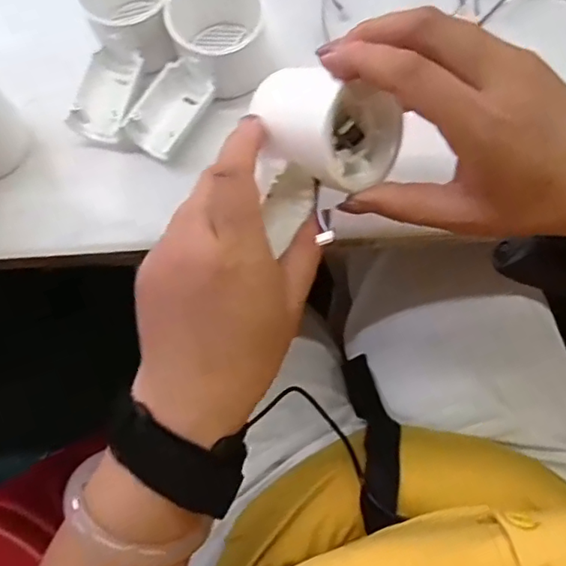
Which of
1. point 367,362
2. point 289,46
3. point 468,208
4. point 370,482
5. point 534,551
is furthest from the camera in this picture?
point 367,362

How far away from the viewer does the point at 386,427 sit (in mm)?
386

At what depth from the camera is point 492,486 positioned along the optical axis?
0.354m

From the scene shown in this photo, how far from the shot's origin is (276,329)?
25.1cm

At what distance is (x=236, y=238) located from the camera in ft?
0.755

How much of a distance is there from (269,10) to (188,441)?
0.991 feet

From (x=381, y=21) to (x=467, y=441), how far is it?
0.298 metres

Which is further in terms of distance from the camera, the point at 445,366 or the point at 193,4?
the point at 445,366

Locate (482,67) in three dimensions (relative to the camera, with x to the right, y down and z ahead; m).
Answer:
(0.082, -0.088, 0.219)

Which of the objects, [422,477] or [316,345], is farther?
[316,345]

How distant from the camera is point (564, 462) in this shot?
16.01 inches

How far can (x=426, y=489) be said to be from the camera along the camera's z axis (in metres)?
0.343

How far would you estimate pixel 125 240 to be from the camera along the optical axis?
13.45 inches

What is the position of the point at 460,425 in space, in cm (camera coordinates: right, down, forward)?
(13.8, 11.0, 42.7)

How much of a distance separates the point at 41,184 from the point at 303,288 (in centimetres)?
19.4

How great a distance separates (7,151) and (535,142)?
30.7 cm

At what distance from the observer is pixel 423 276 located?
0.475 meters

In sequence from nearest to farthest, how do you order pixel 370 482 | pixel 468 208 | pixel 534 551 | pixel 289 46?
pixel 534 551, pixel 468 208, pixel 370 482, pixel 289 46

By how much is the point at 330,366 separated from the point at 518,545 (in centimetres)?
30.5

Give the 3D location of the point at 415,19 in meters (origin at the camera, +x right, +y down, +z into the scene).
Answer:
(0.055, -0.108, 0.219)

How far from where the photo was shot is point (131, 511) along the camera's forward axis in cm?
25.6

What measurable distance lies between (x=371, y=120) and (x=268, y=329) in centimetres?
11.7

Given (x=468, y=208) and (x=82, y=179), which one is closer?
(x=468, y=208)
